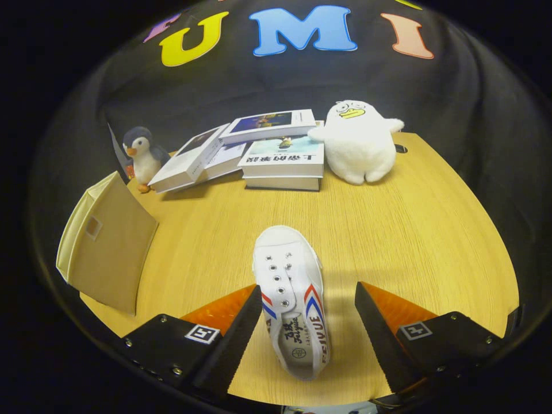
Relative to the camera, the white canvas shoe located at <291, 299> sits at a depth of 19cm.
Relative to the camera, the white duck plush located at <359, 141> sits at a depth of 30cm.
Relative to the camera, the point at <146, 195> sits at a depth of 53cm.
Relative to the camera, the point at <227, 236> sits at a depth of 33cm.
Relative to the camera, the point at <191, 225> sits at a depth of 38cm.
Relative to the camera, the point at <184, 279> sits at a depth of 29cm.
